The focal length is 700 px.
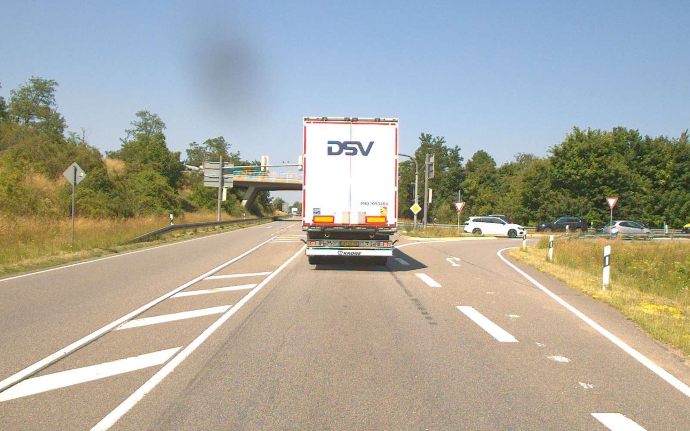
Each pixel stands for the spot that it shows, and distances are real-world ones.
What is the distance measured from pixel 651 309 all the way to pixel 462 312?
3.18m

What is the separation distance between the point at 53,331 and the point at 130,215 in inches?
1530

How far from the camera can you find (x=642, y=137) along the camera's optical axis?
2836 inches

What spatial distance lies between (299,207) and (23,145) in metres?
36.3

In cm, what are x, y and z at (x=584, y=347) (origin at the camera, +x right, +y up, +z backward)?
(288, -151, -835)

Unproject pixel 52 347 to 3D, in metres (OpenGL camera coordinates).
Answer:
(-3.26, -1.40, -7.81)

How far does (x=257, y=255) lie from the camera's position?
25.0 m

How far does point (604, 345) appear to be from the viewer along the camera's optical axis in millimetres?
8410

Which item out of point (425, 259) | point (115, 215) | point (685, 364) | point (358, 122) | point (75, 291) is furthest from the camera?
point (115, 215)

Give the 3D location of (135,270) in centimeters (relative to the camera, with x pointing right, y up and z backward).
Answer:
(-540, -135, -1809)

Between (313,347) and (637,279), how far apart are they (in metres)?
12.7

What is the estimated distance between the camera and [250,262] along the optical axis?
21501mm

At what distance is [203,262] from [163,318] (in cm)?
1129

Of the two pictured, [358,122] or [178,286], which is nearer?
[178,286]

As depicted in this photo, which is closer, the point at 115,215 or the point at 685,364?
the point at 685,364

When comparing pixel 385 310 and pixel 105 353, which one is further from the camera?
pixel 385 310

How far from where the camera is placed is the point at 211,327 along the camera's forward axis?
9.16 meters

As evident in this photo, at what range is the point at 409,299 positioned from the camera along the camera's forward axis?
12978mm

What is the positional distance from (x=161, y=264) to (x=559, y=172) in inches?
2295

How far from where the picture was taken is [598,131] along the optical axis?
70.0m

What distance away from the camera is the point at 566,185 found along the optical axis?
74.0 meters

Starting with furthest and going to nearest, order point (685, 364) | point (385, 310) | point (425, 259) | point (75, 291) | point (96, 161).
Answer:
1. point (96, 161)
2. point (425, 259)
3. point (75, 291)
4. point (385, 310)
5. point (685, 364)

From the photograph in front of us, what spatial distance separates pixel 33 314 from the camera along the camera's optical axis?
1041 centimetres
